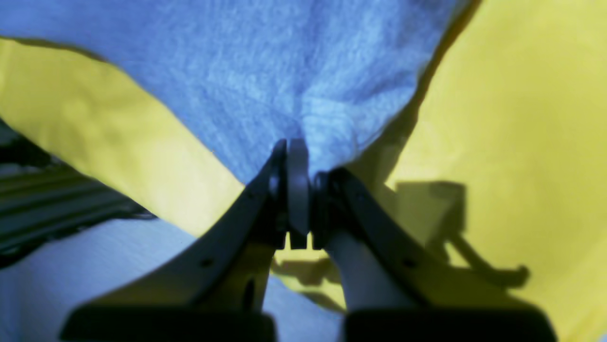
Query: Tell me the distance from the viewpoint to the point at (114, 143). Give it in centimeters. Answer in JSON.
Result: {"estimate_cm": 22.6}
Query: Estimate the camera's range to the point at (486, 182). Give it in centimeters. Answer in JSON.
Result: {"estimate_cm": 17.6}
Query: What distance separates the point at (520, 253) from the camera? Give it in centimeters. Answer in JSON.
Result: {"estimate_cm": 18.1}
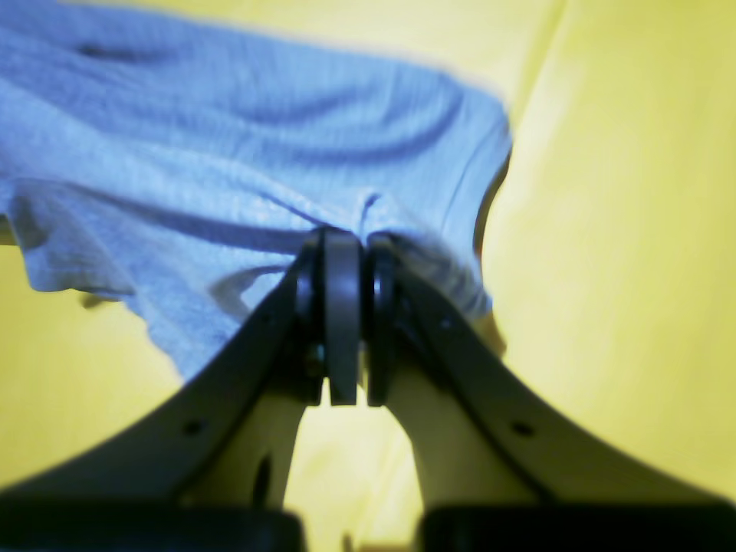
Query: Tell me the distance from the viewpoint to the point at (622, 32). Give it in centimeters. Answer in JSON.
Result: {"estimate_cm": 33.3}
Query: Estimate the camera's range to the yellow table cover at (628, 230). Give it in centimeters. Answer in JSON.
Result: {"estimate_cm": 29.6}
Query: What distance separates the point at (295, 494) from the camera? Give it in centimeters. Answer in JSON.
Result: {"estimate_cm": 27.2}
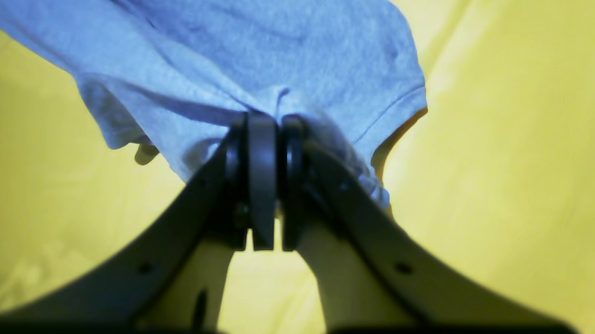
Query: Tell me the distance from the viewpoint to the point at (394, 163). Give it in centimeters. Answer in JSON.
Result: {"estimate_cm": 32.3}
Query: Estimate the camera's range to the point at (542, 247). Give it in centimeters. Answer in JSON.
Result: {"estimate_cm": 29.7}
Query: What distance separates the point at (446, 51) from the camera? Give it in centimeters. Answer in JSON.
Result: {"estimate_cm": 33.7}
